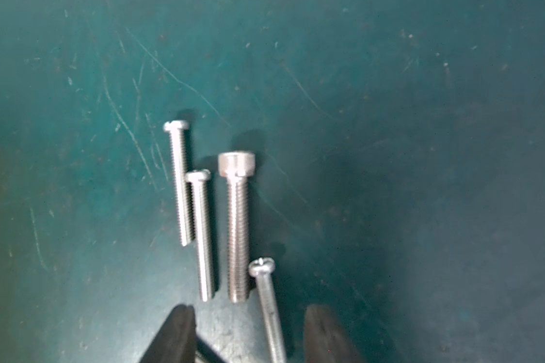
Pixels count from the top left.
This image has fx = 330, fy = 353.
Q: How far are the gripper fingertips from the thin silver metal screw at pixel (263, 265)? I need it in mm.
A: That's about 23 mm.
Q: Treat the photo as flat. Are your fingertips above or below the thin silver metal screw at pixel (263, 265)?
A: The fingertips appear below the thin silver metal screw at pixel (263, 265) in the photo.
